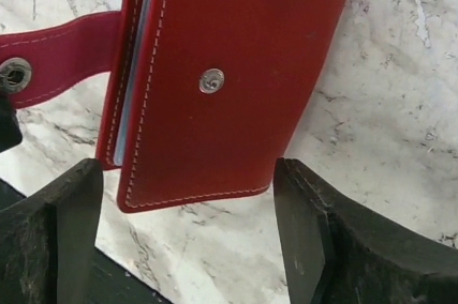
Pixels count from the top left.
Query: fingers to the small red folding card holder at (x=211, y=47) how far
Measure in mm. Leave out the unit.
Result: 39
